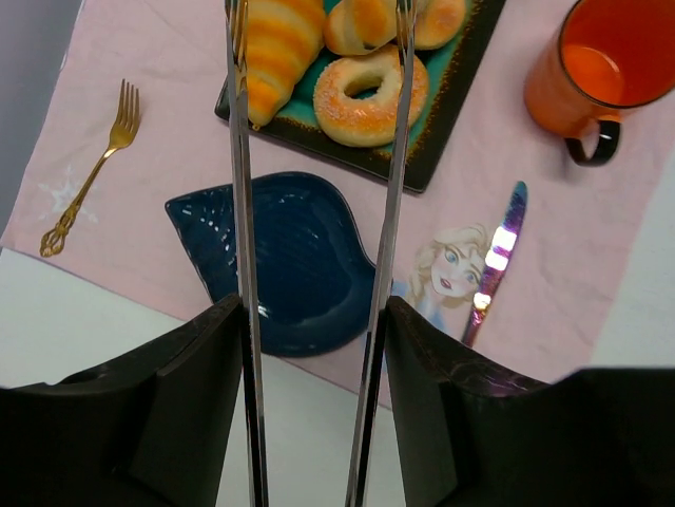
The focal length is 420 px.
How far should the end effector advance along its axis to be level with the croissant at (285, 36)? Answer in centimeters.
27.0 centimeters.
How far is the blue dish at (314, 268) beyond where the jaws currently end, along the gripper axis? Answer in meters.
0.149 meters.
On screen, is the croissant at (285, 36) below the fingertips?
No.
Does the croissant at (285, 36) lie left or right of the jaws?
Left.
